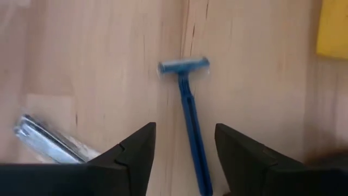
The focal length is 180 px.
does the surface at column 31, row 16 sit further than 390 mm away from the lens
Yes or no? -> no
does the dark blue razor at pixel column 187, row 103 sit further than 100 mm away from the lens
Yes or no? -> yes
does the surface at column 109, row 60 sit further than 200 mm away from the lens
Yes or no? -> no
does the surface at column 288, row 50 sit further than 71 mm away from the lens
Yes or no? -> yes
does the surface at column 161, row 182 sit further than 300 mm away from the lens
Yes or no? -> no
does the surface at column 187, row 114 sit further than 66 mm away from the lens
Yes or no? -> yes
